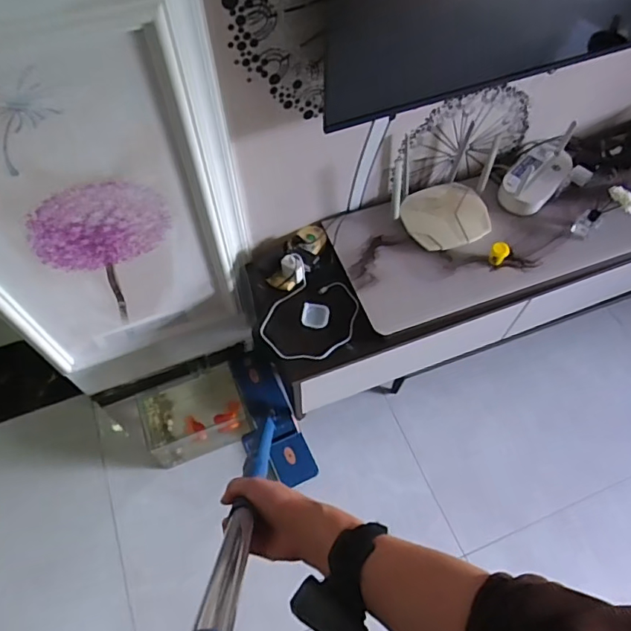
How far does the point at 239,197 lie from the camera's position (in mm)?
1050

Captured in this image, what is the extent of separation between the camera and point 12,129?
0.71 meters

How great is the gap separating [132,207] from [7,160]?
206 millimetres

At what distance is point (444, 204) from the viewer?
121.7 centimetres

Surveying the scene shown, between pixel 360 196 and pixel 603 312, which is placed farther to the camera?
pixel 603 312

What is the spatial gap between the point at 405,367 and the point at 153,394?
2.333ft

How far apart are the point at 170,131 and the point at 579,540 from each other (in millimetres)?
1335

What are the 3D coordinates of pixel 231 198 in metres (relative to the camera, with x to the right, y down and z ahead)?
(-0.172, -0.238, 1.026)

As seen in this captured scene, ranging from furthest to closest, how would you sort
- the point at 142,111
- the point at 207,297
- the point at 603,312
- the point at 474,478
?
1. the point at 603,312
2. the point at 474,478
3. the point at 207,297
4. the point at 142,111

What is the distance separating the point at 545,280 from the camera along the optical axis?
116.8 cm

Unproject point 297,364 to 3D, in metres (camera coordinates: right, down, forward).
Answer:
(-0.040, 0.108, 1.117)

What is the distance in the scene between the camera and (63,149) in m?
0.76

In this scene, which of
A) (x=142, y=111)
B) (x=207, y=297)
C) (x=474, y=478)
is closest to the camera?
(x=142, y=111)

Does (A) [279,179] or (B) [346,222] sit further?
(B) [346,222]

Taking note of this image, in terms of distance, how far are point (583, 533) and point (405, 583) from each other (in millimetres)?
1126

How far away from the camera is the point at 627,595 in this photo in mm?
1222

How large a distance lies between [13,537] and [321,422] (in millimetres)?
844

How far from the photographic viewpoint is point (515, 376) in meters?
1.49

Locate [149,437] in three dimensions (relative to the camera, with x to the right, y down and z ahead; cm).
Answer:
(-42.3, 31.1, 128.3)

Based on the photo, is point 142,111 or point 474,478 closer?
point 142,111

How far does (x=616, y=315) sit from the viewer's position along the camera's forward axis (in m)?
1.61

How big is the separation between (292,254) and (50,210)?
1.555ft

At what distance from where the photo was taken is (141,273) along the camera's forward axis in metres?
1.06
